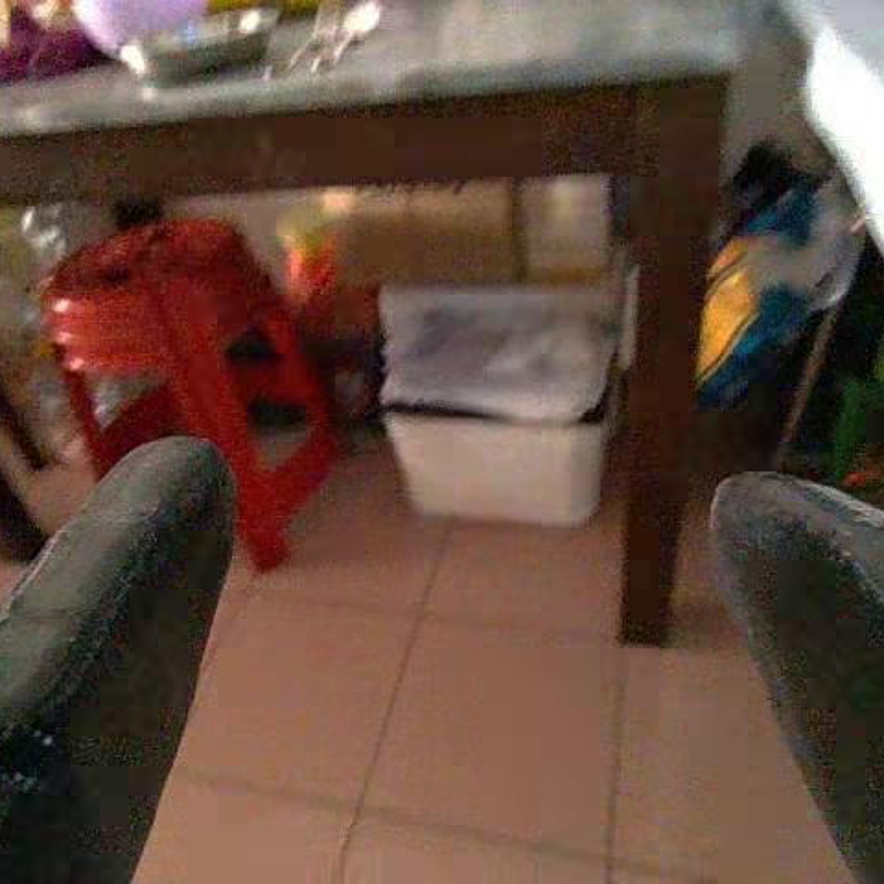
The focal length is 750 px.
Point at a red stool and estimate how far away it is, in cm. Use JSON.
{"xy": [148, 302], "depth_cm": 92.9}
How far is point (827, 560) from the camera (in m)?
0.077
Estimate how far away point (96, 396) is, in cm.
117.9
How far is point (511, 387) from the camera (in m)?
1.008
